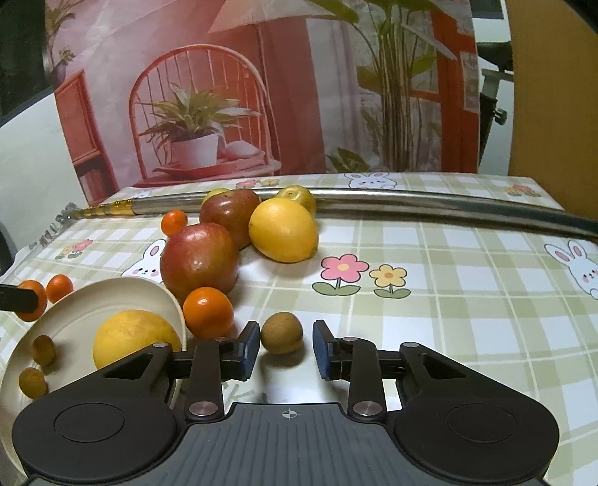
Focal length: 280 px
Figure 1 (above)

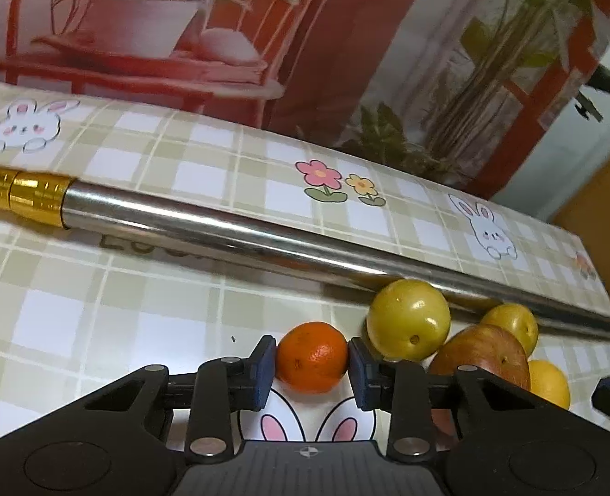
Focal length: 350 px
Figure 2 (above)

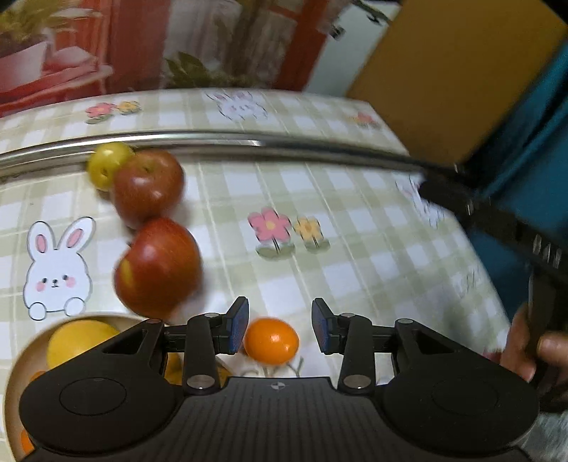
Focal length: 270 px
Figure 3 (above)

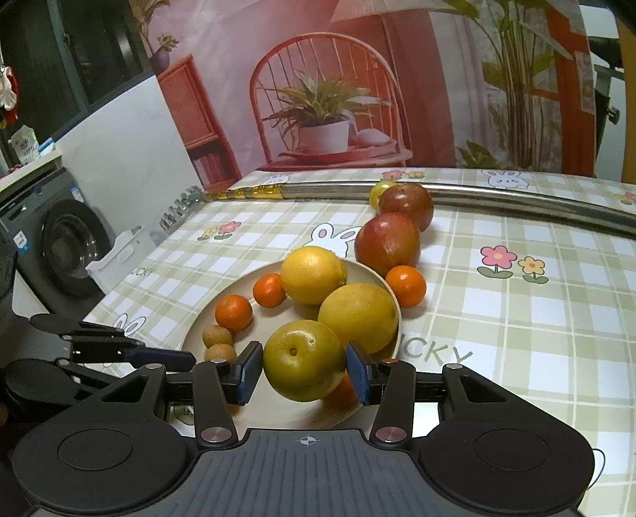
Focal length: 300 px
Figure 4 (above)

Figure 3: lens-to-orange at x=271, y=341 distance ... 16.8 cm
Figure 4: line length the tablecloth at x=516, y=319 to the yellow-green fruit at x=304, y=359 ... 19.5 cm
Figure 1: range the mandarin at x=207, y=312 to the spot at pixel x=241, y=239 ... 10.1 cm
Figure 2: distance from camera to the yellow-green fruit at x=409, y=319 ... 17.3 cm
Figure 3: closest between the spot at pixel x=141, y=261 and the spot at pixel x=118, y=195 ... The spot at pixel x=141, y=261
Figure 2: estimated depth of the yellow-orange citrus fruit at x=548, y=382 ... 16.2 cm
